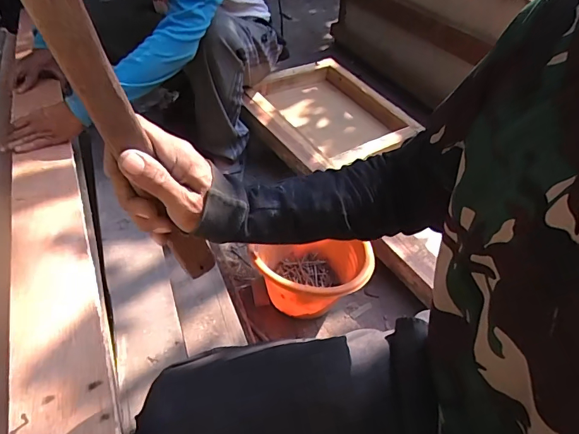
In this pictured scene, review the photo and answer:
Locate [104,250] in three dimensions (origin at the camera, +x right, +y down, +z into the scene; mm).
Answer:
(-340, 61, 760)

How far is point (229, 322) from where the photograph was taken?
2.448 feet

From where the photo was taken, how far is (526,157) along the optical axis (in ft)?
0.873

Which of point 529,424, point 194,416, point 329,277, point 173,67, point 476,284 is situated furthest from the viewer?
point 329,277

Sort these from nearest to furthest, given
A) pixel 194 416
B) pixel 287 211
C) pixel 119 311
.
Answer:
pixel 287 211 < pixel 194 416 < pixel 119 311

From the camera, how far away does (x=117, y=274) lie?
2.411 feet

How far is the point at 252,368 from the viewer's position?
503 mm

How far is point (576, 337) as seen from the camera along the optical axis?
224 millimetres

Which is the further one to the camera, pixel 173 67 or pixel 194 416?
pixel 173 67

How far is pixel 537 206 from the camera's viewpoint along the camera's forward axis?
0.260m

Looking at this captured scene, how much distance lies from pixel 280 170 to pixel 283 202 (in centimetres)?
125.7

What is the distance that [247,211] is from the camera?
14.03 inches

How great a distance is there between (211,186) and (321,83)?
1239 mm

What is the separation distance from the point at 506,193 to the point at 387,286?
0.695m

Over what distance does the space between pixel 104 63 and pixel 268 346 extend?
384mm

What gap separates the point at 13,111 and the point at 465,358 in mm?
1035

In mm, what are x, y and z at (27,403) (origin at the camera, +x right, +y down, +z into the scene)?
(-279, 199, 441)

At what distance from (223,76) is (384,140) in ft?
1.625

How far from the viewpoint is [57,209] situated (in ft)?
2.147

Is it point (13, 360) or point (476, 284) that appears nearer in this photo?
point (476, 284)

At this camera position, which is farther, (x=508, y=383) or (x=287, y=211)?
(x=287, y=211)

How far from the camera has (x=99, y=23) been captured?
3.391 ft

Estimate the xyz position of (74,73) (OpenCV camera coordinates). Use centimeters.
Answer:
(-13.3, -8.9, 25.5)
